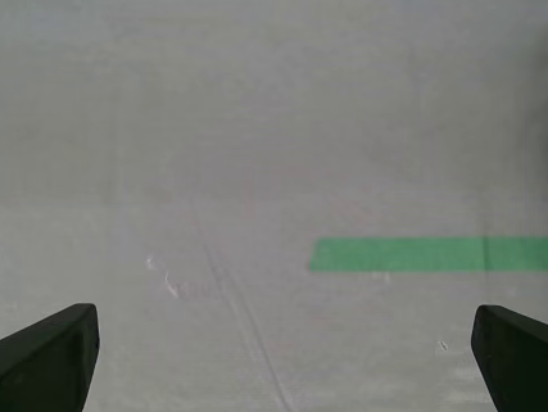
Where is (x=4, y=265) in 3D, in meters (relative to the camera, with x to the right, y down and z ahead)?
(-0.150, 0.033, 0.267)

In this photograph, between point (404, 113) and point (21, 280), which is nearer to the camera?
point (21, 280)

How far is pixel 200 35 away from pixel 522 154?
0.650 ft

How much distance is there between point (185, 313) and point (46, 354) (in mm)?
190

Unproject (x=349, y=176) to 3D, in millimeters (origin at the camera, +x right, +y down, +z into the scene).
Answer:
(42, -16, 288)

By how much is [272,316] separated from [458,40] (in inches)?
7.69

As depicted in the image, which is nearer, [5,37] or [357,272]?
[357,272]

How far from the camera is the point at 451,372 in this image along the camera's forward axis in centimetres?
26.5

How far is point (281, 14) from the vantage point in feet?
1.01

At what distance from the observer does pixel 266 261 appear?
27.4 cm

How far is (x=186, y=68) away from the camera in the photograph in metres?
0.30

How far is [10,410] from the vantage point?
6.8 centimetres

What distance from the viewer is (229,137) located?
290 millimetres

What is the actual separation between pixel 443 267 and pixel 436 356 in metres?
0.05

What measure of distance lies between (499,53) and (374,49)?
2.90 inches

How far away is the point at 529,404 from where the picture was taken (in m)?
0.09

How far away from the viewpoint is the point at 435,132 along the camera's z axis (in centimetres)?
29.7

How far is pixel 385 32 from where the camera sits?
309mm

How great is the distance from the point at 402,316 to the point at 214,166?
132 mm

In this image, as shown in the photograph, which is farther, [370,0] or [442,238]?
[370,0]

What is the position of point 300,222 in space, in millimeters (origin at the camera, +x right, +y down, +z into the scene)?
(14, 10, 280)
